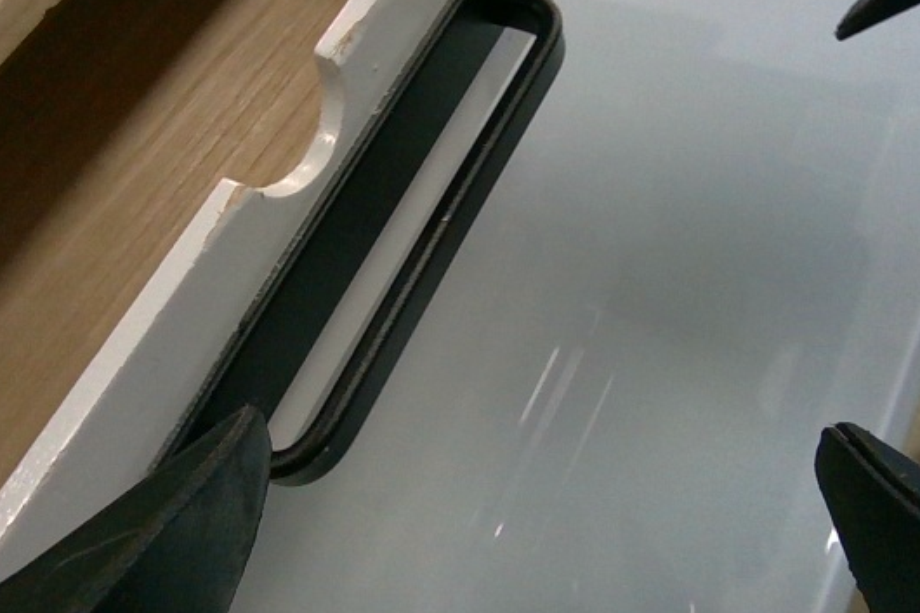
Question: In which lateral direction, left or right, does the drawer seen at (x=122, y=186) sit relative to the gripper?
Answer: For the drawer seen at (x=122, y=186), it's left.

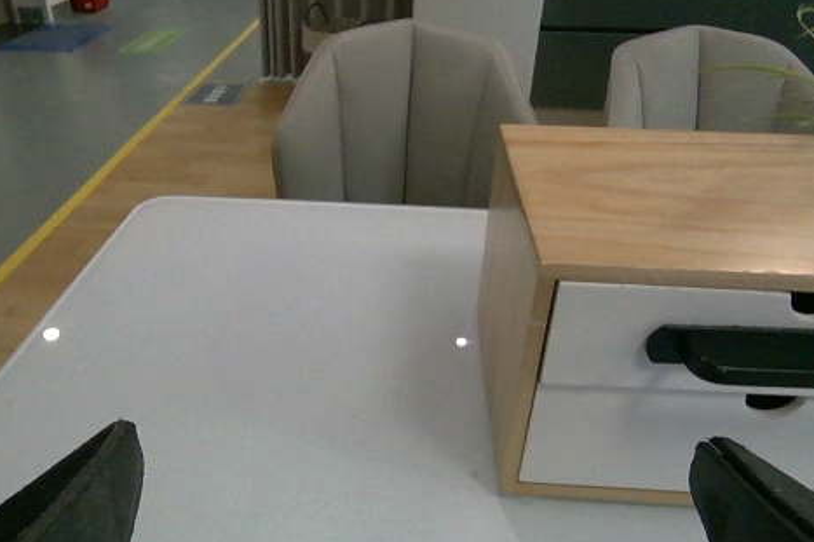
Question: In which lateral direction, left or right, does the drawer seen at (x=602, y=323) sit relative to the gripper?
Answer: For the drawer seen at (x=602, y=323), it's right.

